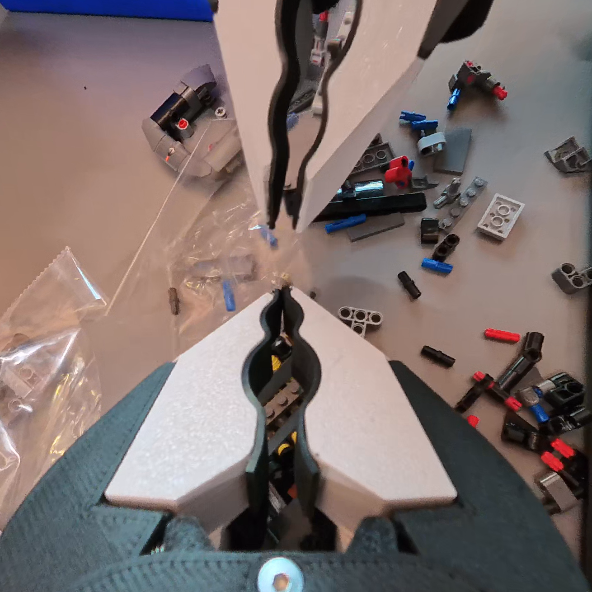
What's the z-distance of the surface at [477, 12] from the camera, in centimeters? 12.5 cm
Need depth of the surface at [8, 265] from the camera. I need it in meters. 0.237 m
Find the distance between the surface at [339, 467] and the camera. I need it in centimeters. 6.6 cm
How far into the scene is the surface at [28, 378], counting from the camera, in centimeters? 18.7 cm
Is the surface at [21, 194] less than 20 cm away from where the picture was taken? no
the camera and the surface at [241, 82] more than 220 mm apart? no
